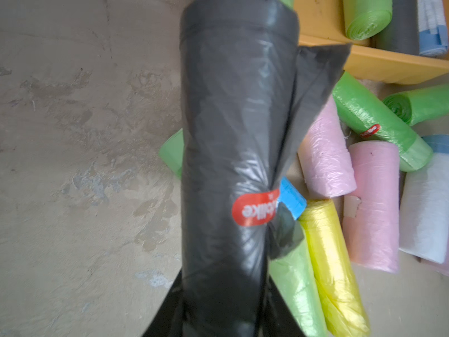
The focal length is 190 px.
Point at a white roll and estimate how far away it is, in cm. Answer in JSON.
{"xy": [431, 184], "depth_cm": 22.8}
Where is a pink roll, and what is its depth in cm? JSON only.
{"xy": [371, 204], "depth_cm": 20.8}
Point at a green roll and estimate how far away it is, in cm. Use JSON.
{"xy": [416, 106], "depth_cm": 23.0}
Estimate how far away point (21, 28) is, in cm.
20.9
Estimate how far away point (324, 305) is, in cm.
19.7
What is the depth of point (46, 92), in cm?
20.7
